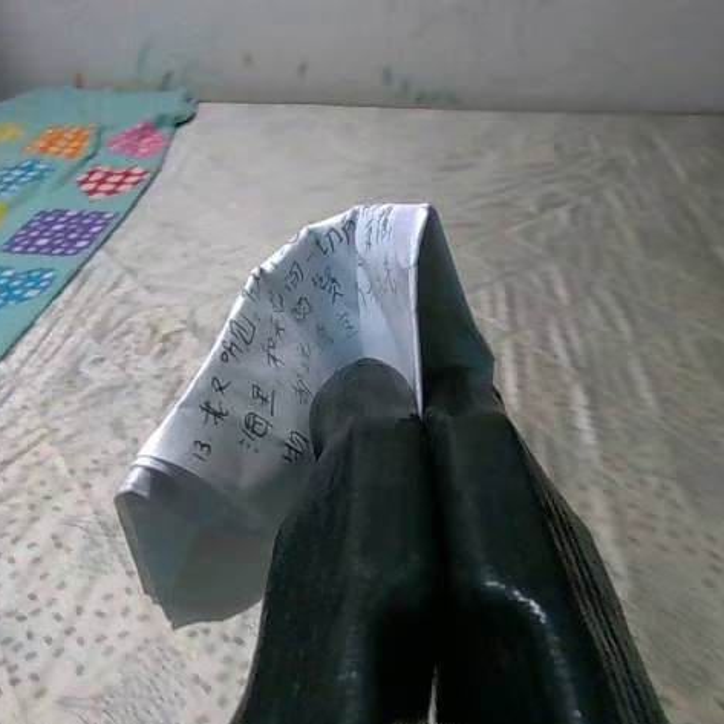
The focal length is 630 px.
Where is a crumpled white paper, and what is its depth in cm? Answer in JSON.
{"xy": [290, 414], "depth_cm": 10.4}
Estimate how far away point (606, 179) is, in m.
1.047
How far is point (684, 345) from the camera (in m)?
0.719
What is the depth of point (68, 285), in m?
0.837
